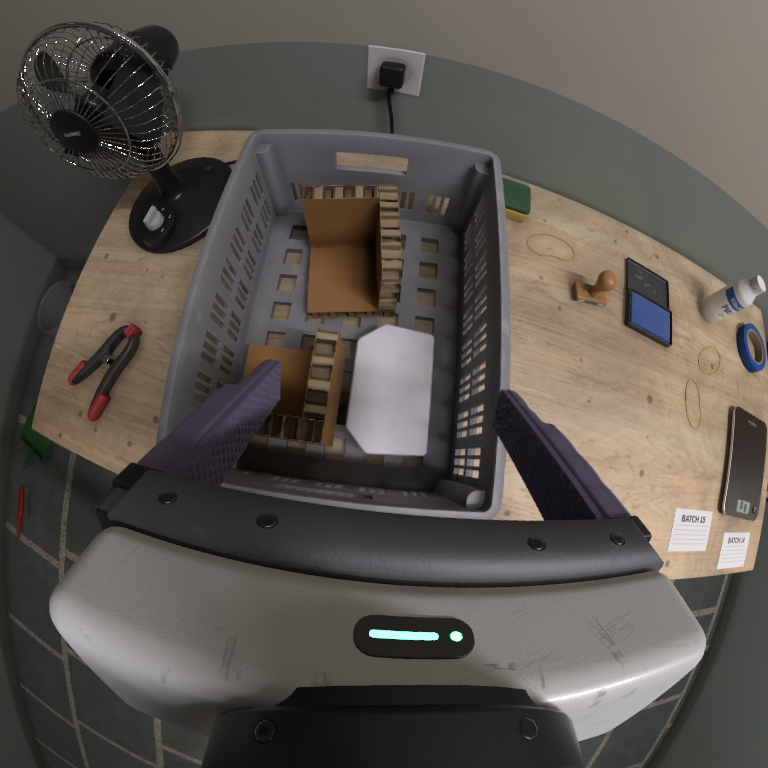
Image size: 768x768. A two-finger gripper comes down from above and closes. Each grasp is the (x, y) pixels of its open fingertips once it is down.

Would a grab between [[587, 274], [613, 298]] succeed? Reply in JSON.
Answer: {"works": true}

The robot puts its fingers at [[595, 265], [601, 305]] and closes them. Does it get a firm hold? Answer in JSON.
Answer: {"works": true}

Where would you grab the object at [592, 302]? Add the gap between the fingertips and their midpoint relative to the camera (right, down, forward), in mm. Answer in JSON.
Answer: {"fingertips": [[582, 268], [619, 300]], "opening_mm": 76, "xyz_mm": [328, -150, 464]}

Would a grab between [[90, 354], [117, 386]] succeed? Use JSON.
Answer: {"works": true}

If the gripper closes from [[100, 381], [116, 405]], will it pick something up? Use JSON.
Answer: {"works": true}

